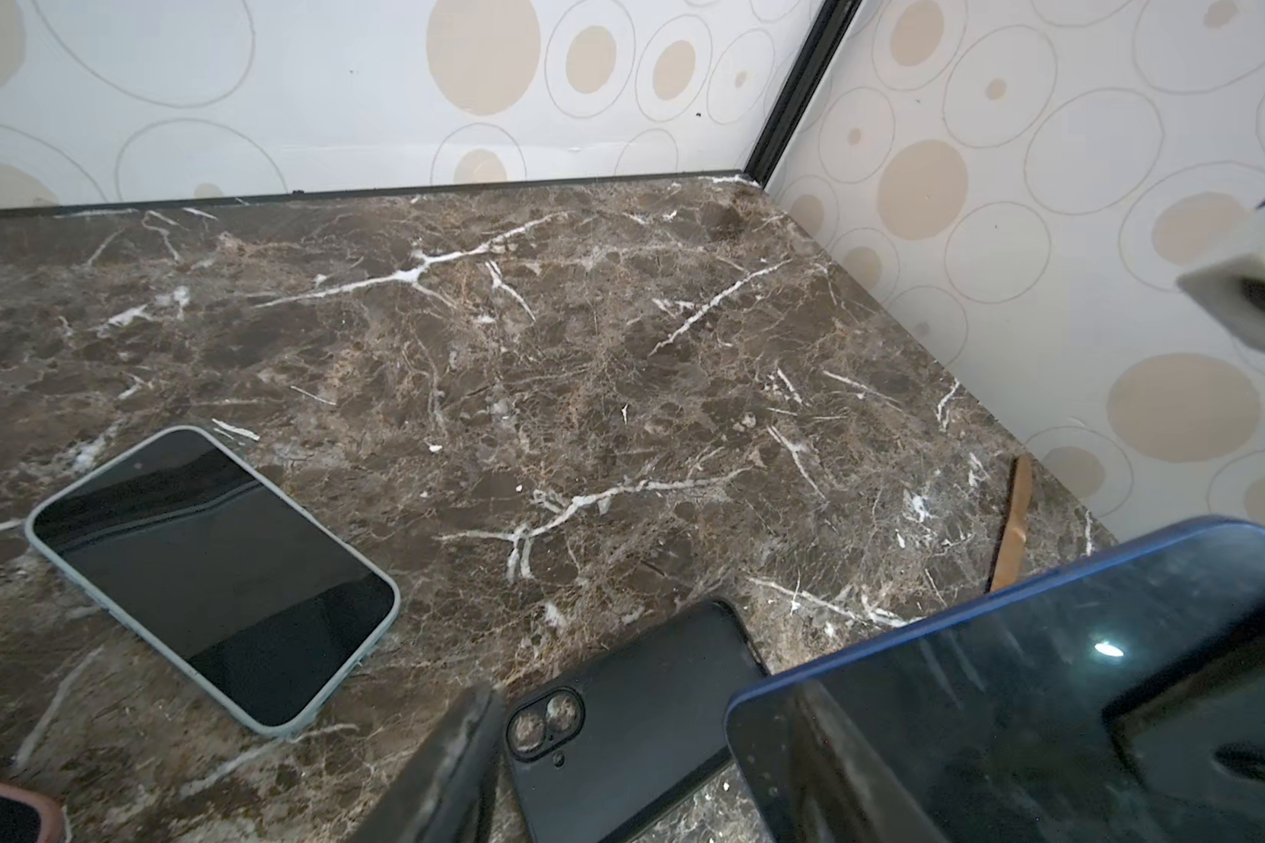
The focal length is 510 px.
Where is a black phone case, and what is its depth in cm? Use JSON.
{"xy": [655, 691], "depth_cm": 27.8}
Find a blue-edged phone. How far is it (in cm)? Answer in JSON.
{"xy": [178, 536], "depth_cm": 24.0}
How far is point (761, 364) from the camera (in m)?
0.474
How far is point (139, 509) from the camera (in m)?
0.241
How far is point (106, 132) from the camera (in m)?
0.344
